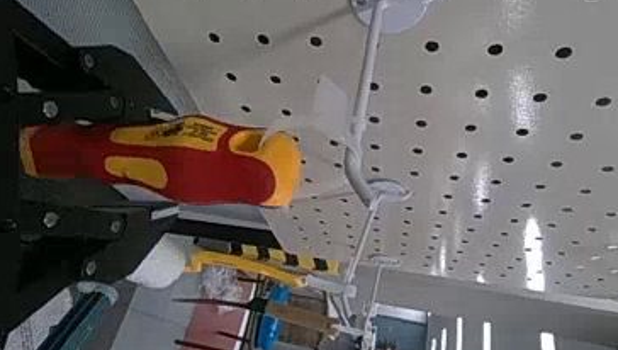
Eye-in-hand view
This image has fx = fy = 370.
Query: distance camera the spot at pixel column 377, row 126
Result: 9.2 in.
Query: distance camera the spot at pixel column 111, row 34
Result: 10.4 in.
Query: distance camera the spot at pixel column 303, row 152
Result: 11.1 in.
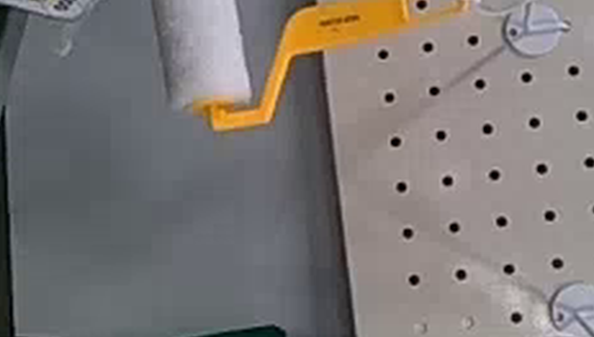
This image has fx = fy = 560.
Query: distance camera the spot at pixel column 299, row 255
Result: 15.5 in.
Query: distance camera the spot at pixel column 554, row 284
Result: 13.0 in.
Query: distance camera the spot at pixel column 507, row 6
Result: 13.6 in.
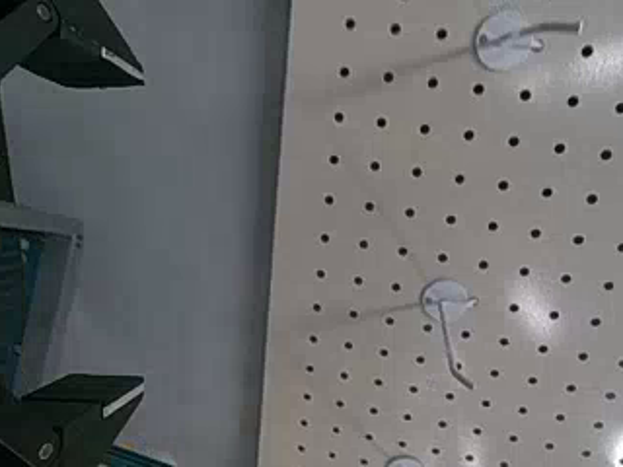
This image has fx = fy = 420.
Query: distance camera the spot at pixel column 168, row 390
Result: 17.2 in.
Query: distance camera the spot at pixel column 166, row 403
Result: 17.5 in.
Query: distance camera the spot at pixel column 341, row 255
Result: 12.5 in.
